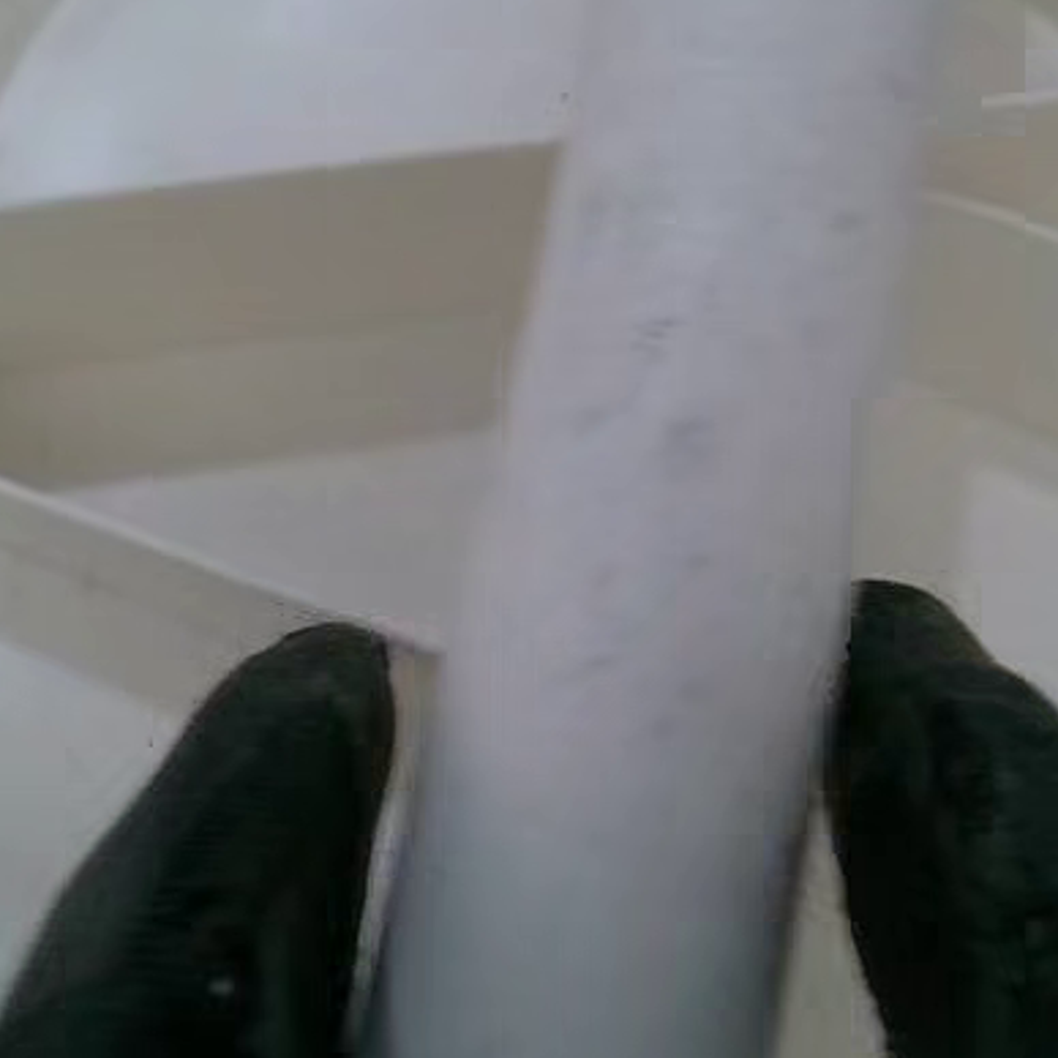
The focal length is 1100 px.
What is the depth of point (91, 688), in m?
0.133
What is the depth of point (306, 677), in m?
0.086
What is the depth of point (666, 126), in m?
0.089
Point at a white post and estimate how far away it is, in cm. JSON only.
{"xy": [571, 1026], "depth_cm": 7.2}
